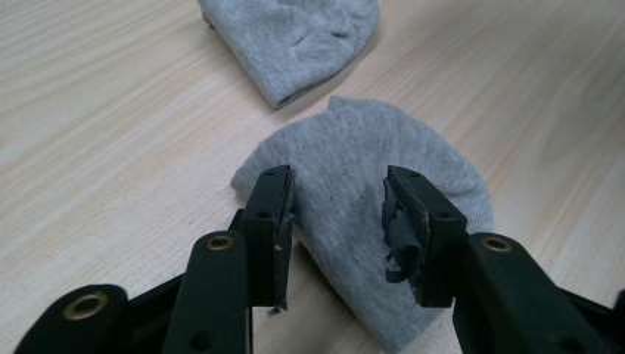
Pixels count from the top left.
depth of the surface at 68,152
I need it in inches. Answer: 5.2 inches
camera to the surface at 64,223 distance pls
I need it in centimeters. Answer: 11.8 centimeters
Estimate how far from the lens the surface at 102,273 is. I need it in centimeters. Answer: 11.0 centimeters
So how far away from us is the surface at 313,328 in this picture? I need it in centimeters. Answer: 10.5 centimeters
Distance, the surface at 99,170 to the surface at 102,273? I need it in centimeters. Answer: 4.4 centimeters
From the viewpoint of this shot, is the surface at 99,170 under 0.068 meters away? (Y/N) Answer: N
